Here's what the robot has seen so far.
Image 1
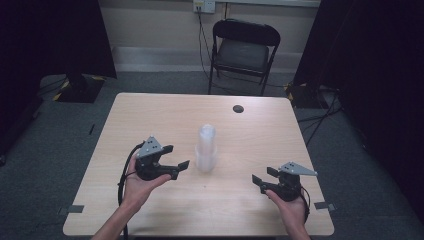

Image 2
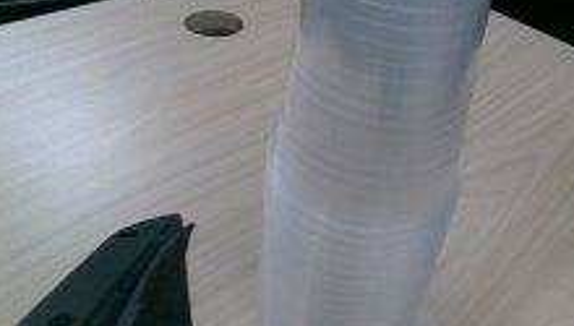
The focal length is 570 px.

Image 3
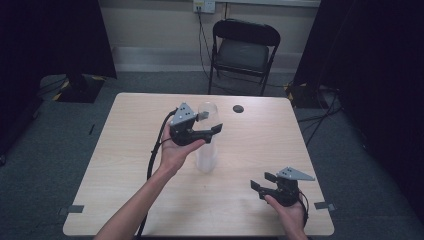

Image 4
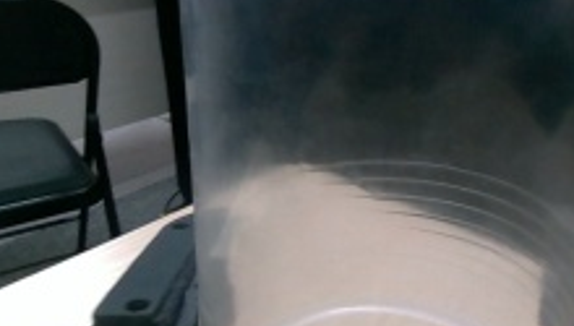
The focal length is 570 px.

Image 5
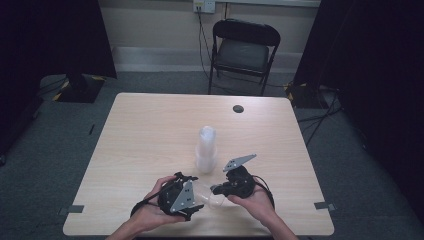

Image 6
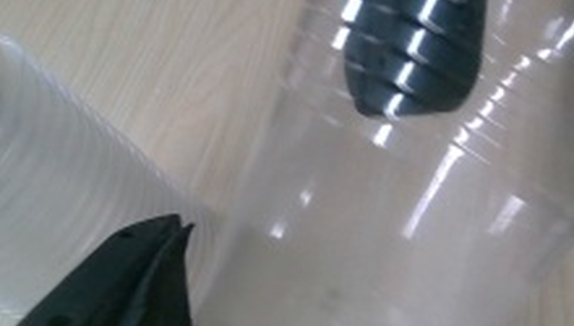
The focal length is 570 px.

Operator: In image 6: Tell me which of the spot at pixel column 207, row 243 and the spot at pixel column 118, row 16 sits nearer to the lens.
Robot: the spot at pixel column 207, row 243
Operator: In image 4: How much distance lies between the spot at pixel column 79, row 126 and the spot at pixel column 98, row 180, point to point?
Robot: 19 inches
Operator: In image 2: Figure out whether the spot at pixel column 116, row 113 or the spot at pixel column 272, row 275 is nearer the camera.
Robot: the spot at pixel column 272, row 275
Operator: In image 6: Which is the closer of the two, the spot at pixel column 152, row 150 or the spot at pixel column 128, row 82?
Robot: the spot at pixel column 152, row 150
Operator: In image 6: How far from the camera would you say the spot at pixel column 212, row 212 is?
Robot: 9 inches
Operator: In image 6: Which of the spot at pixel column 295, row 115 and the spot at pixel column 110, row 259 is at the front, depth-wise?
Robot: the spot at pixel column 110, row 259
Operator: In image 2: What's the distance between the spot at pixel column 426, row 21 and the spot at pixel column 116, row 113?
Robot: 11 inches
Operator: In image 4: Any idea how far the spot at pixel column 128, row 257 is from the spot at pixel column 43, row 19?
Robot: 24 inches
